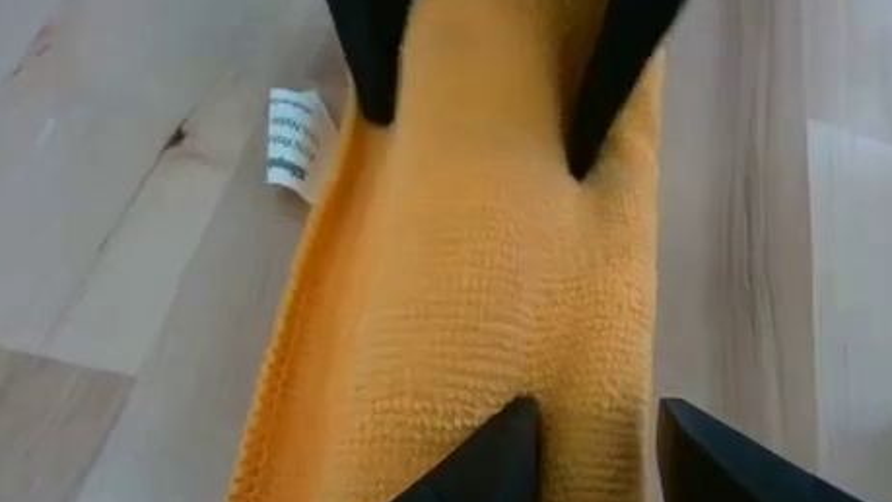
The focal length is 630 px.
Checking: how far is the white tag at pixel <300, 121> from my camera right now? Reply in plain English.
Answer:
11.5 cm or so.
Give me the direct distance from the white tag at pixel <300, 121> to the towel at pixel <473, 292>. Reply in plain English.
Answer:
About 4.6 cm.
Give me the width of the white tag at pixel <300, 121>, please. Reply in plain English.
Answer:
I'd say 1.1 cm.
